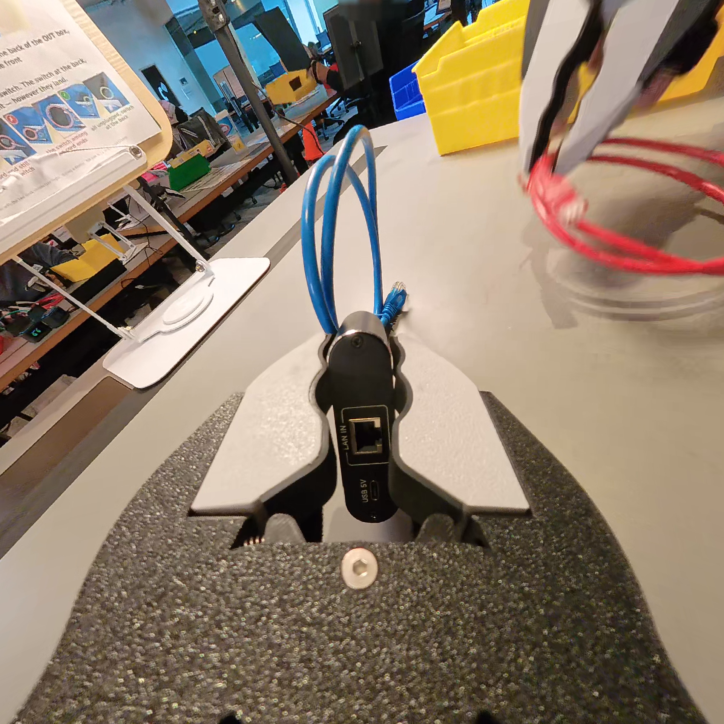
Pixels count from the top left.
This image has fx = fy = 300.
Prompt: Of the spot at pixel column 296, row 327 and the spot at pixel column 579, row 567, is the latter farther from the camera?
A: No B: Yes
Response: A

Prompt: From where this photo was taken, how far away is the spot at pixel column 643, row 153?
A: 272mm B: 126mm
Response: A

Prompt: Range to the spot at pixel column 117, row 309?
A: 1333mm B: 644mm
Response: A

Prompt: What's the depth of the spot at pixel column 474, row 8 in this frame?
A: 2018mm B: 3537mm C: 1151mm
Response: B

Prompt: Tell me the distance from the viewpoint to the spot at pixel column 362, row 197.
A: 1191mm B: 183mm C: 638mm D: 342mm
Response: B

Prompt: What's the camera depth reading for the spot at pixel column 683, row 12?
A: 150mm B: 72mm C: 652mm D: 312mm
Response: A

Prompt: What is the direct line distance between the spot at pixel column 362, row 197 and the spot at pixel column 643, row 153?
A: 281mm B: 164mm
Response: A

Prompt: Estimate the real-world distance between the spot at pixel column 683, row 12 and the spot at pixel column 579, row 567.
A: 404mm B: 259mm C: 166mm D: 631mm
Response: B

